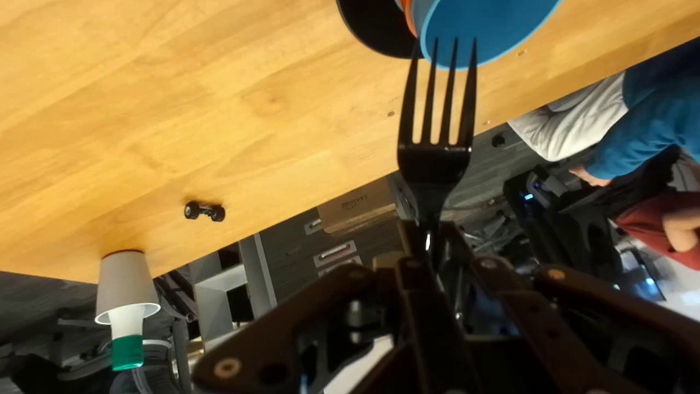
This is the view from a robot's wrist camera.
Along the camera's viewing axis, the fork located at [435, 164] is 15.9 cm out.
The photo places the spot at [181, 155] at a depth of 41.5 cm.
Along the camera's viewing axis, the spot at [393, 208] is 197.0 cm out.
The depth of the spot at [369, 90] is 42.2 cm.
